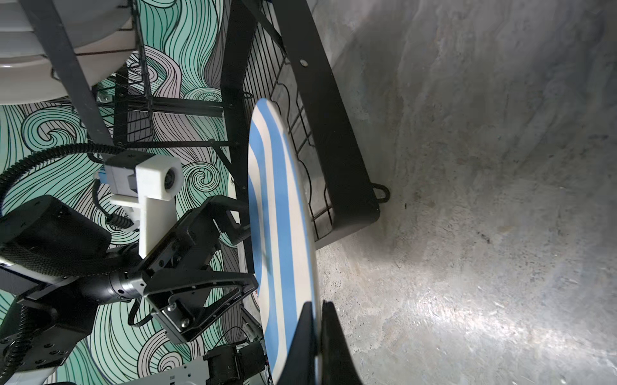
In this picture, how far from the camera is point 560,49? Use centimeters. Answer: About 10.8cm.
Between point 279,117 and point 443,344, which is further from where the shot was taken? Answer: Point 443,344 is further.
I'd like to know which is nearer the camera: point 491,159 or point 321,320. Answer: Point 321,320, by the look of it.
Please tell me the depth of point 567,253 as seen from the camera. Use centimeters. Answer: 11.0cm or so.
What's the length of the vector from point 491,159 to point 567,253? Use centimeters. Answer: Around 5.7cm.
